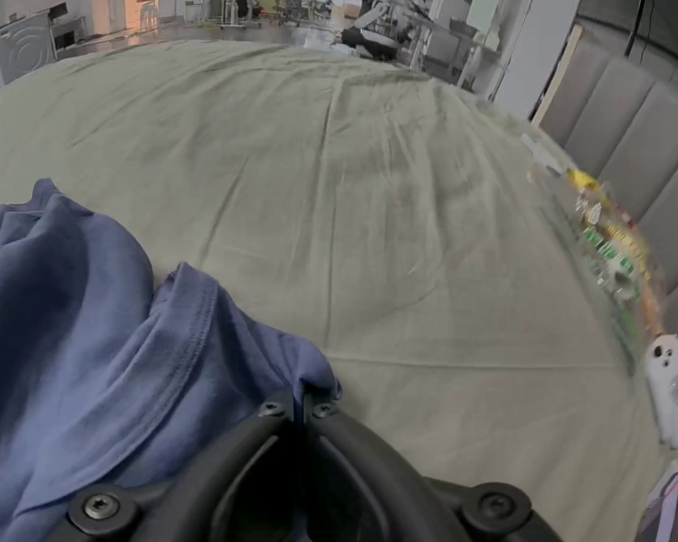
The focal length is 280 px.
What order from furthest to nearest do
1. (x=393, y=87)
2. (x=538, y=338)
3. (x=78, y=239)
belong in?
(x=393, y=87) > (x=538, y=338) > (x=78, y=239)

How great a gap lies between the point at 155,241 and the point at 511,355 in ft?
0.77

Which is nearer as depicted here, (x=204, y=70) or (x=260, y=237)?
(x=260, y=237)

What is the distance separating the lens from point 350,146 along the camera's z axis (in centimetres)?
25.7

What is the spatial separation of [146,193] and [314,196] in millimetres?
124

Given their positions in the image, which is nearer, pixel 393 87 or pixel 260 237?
pixel 260 237

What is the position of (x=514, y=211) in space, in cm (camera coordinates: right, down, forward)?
(19.2, -6.3, 26.7)

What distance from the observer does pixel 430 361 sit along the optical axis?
5.71 inches

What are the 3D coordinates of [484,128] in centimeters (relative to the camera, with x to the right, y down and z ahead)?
(27.4, -25.5, 43.5)

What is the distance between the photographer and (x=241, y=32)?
3214 mm

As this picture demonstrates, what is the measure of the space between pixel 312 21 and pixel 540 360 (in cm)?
655.2

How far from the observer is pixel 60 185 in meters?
0.15

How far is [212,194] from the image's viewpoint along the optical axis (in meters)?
0.18

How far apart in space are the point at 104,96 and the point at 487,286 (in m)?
0.51

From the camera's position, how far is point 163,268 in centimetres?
13.6

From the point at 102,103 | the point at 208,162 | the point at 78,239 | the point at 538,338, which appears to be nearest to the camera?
the point at 78,239

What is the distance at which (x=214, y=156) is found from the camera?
8.03 inches

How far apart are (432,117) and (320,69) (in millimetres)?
229

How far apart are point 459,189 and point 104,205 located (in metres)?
0.31

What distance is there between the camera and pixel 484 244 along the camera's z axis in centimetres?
21.7

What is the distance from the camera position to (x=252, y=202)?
18.2 centimetres

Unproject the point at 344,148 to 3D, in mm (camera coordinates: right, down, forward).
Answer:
(7, -117, 253)
